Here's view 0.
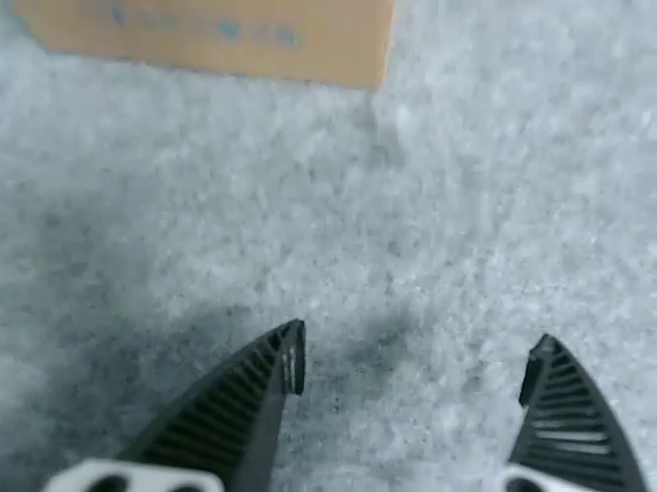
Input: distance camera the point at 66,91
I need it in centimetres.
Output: ~20.0 cm
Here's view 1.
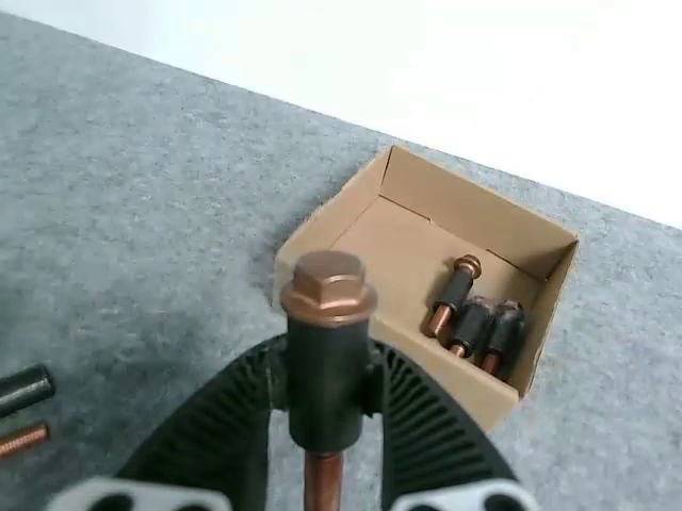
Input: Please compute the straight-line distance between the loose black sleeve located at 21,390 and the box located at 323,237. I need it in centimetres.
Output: ~19.0 cm
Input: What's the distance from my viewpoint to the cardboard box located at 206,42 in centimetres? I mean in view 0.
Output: ~18.9 cm
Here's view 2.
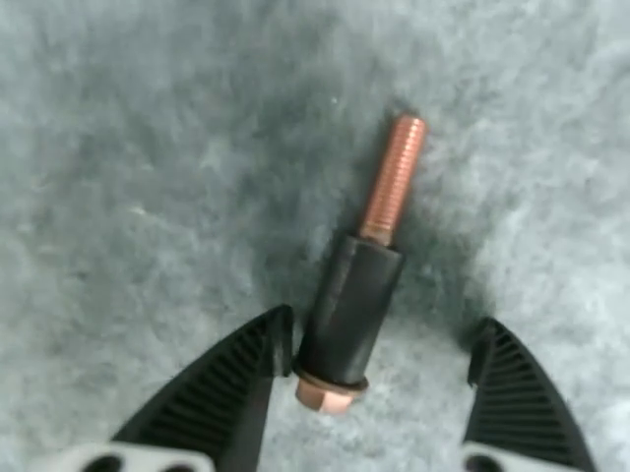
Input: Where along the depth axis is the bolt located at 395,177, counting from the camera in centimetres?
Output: ~10.5 cm
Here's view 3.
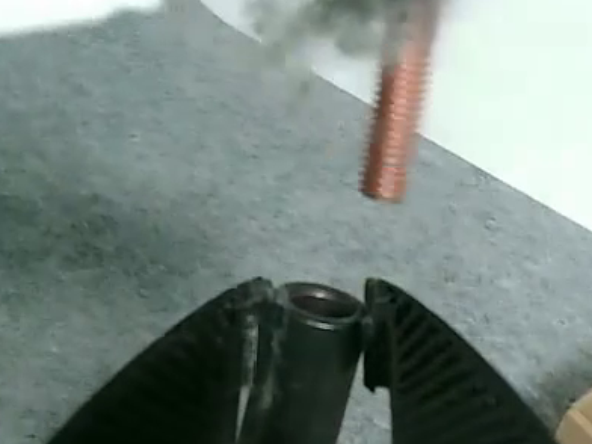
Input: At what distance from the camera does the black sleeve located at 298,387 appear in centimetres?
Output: ~11.9 cm
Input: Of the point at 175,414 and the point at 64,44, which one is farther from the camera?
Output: the point at 64,44
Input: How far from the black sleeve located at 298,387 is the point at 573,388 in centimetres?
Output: ~29.7 cm
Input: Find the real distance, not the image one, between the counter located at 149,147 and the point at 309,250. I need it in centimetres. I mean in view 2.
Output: ~4.8 cm
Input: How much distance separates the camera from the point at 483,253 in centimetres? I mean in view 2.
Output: ~10.9 cm
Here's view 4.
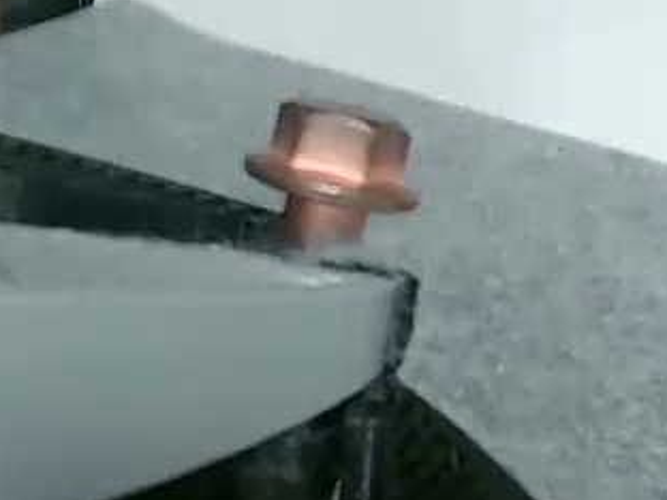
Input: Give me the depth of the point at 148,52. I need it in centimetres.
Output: ~74.6 cm
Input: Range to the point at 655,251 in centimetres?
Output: ~44.8 cm
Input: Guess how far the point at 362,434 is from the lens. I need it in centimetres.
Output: ~11.9 cm
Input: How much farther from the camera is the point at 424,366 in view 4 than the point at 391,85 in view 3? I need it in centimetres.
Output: 25.0 cm
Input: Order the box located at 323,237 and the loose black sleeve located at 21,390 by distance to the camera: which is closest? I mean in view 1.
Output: the loose black sleeve
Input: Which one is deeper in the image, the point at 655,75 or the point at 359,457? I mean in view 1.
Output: the point at 655,75
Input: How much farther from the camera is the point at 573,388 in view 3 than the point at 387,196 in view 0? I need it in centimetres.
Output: 18.8 cm
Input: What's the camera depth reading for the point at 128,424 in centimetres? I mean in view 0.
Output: ~15.0 cm
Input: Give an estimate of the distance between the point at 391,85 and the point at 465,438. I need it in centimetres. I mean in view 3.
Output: ~6.0 cm
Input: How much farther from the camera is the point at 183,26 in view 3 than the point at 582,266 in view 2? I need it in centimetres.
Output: 58.9 cm
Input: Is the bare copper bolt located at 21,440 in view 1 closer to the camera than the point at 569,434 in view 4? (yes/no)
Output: yes
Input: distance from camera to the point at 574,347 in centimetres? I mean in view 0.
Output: ~15.8 cm
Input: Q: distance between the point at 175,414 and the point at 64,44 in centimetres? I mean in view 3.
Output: ~57.6 cm
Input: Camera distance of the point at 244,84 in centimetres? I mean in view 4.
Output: ~67.0 cm
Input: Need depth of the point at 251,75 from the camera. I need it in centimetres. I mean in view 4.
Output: ~68.3 cm
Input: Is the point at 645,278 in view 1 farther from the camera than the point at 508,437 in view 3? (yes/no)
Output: yes
